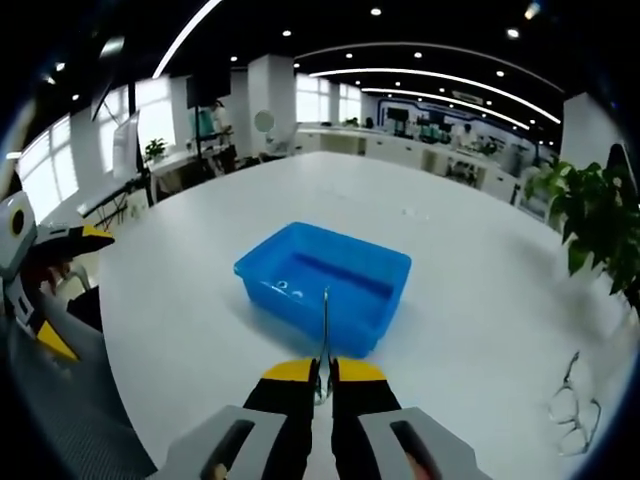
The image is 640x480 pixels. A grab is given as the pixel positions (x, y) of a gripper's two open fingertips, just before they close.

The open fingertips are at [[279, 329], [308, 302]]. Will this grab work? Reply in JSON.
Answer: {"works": true}

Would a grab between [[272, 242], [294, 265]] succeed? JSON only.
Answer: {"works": true}

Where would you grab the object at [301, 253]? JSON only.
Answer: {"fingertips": [[363, 310], [408, 336]]}

